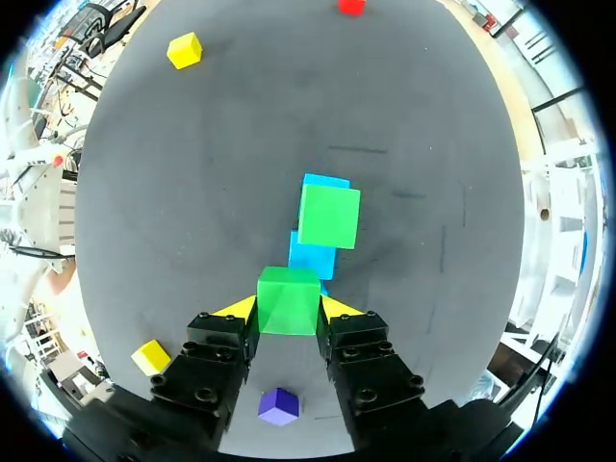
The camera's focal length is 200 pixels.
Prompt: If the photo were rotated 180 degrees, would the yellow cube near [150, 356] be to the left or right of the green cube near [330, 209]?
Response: Right.

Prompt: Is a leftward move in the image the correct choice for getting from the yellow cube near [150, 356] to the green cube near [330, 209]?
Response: No.

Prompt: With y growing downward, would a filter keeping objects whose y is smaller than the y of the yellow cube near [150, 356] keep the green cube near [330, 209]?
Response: Yes.

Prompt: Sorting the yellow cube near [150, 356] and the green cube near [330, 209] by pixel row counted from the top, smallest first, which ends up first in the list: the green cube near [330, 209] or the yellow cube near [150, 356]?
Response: The green cube.

